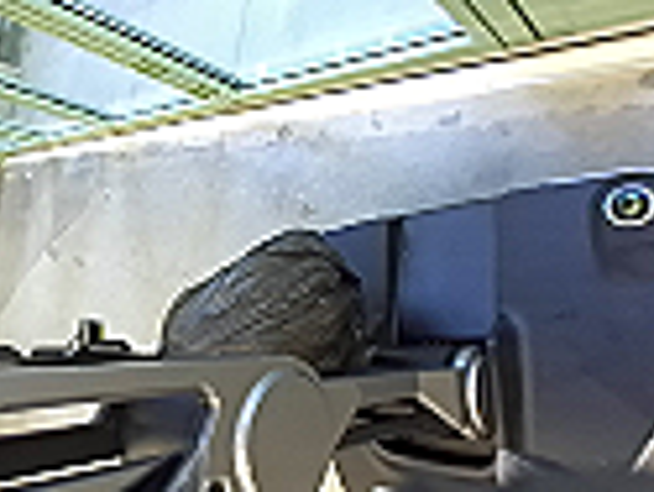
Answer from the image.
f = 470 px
### What is the depth value of the black bag seen at (274, 306)? No need to be exact.
53 centimetres.

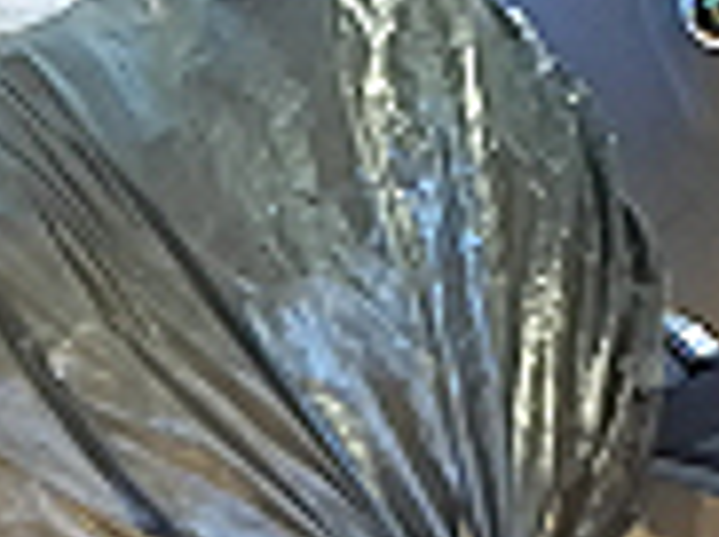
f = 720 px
### What is the depth value of the surface at (438, 327)? No need to be exact.
13 centimetres.

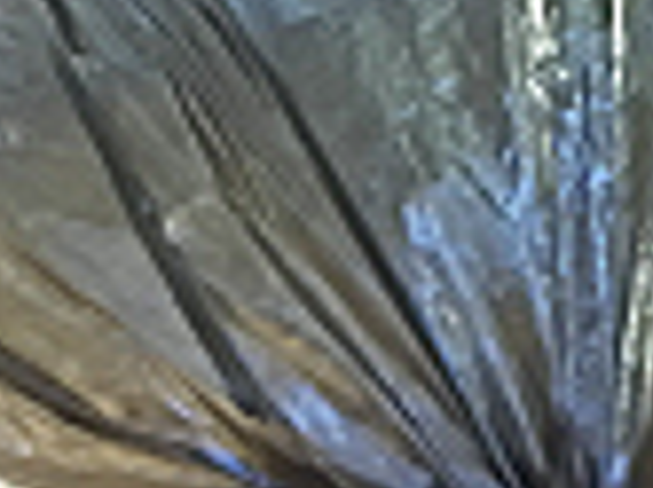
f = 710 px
### What is the depth value of the surface at (365, 421)? No need to be exact.
13 centimetres.

